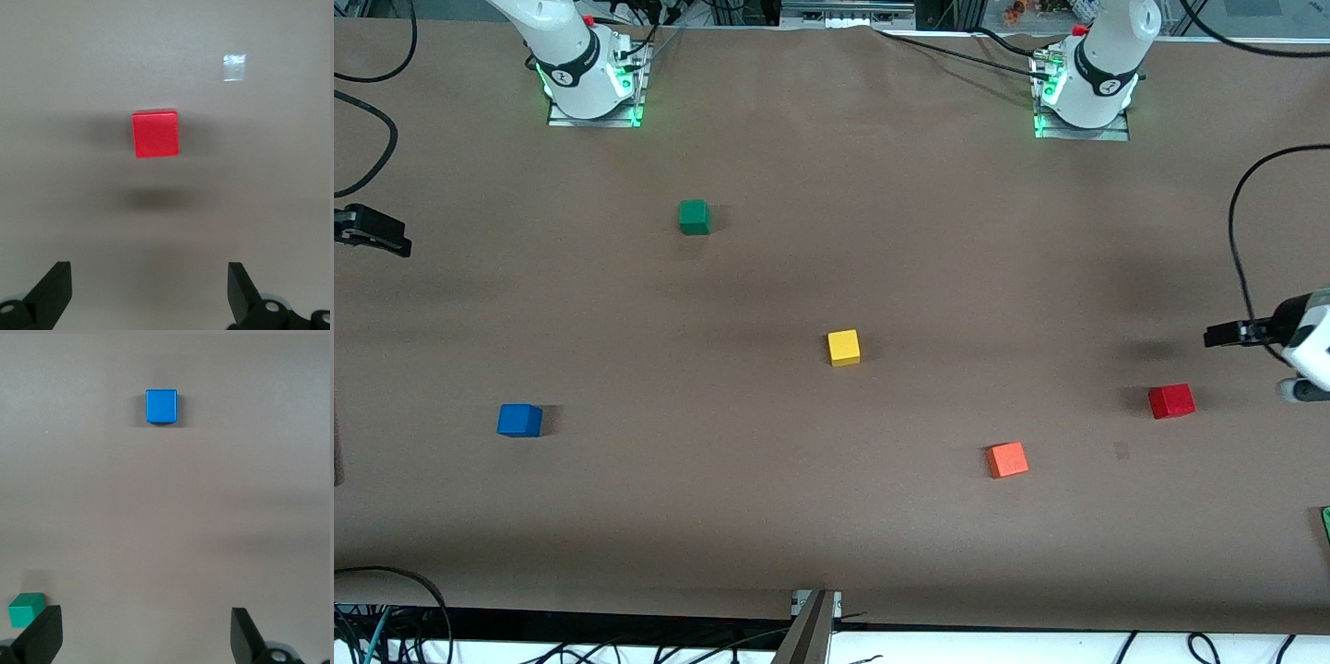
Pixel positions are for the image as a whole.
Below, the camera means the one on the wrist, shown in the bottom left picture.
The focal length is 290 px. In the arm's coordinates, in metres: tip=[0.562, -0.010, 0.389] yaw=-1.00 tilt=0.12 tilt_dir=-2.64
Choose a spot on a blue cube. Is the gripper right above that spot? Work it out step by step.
Blue cube: pixel (161, 406)
Where the gripper would land: (161, 493)
Gap right in the image ~ 0.002 m
Gap up in the image ~ 0.150 m
Image right, in the arm's axes = (cos(yaw), sin(yaw)) = (cos(-1.00), sin(-1.00)) = (0.540, -0.841)
Image up, in the arm's axes = (-sin(yaw), cos(yaw)) = (0.841, 0.540)
Move = gap right * image right + gap up * image up = 0.002 * (0.540, -0.841) + 0.150 * (0.841, 0.540) = (0.127, 0.079) m
New position = tip + move = (0.562, -0.010) + (0.127, 0.079) = (0.689, 0.069) m
Distance to move = sqrt(0.127**2 + 0.079**2) = 0.150 m
Lined up (within 0.02 m)? 0.150 >= 0.02, so no
